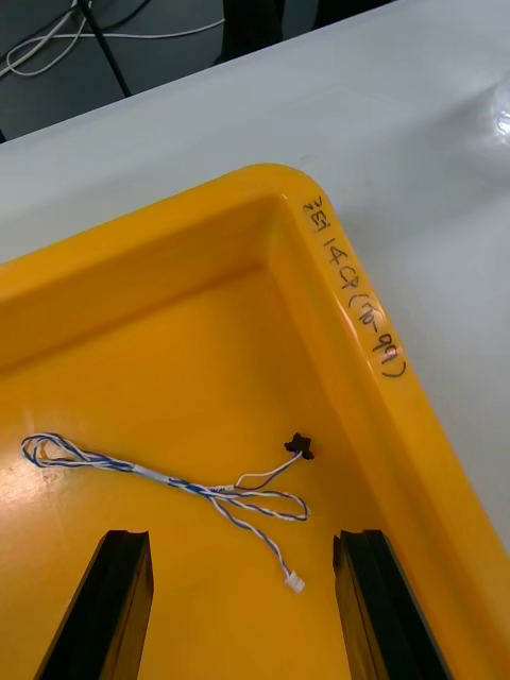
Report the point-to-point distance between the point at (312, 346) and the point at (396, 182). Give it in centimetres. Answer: approx. 12 centimeters
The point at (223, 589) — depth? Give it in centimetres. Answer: approx. 20 centimeters
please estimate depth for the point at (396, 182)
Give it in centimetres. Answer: approx. 25 centimeters
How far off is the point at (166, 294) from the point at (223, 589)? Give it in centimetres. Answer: approx. 15 centimeters
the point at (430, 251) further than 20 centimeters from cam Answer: yes
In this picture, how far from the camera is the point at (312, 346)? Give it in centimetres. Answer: approx. 21 centimeters
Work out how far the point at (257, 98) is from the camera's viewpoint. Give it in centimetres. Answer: approx. 26 centimeters
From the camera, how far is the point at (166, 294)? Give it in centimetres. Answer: approx. 22 centimeters
